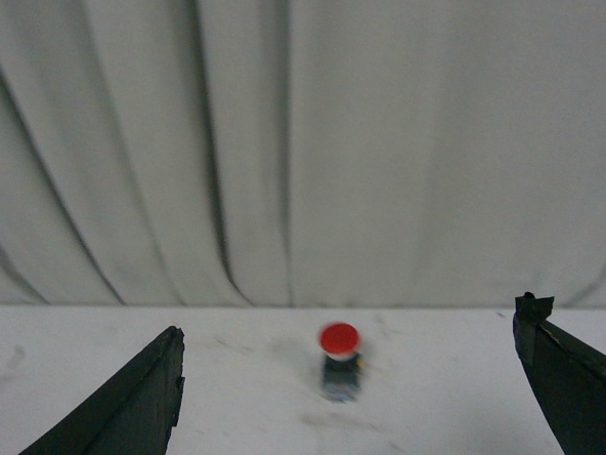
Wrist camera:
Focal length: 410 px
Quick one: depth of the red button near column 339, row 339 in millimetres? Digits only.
369
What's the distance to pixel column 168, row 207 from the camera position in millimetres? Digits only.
407
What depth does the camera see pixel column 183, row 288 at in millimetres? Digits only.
492
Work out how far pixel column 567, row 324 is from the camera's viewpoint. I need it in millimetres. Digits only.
471
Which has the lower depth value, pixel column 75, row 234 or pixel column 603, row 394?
pixel column 603, row 394
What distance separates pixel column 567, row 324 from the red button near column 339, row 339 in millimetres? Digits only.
294
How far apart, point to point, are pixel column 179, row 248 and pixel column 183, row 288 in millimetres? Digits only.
71
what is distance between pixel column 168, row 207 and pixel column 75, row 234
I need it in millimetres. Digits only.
133
